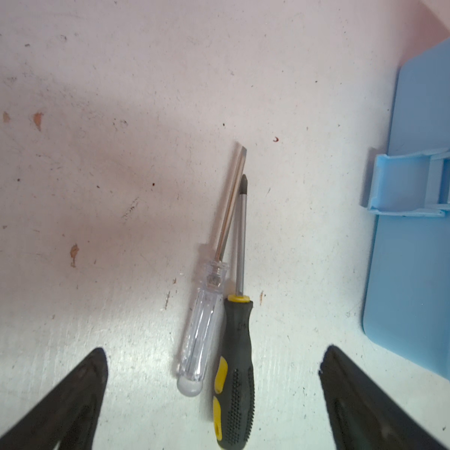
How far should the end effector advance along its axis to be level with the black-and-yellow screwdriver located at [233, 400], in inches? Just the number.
1
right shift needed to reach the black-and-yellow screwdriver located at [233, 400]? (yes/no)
yes
